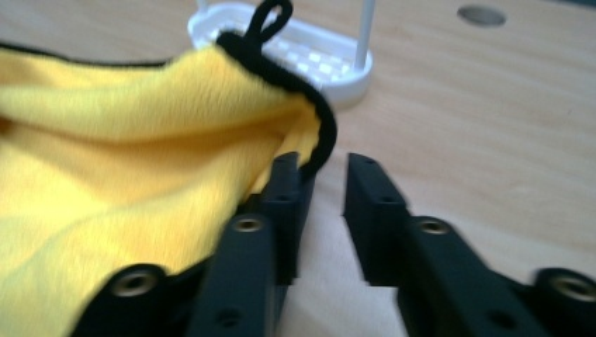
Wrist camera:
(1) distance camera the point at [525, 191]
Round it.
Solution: 18 cm
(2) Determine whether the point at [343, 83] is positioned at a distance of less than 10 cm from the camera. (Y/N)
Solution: N
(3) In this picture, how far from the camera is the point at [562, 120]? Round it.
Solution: 22 cm
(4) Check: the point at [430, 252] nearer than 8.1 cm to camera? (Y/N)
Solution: Y
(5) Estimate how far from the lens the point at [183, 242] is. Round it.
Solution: 11 cm
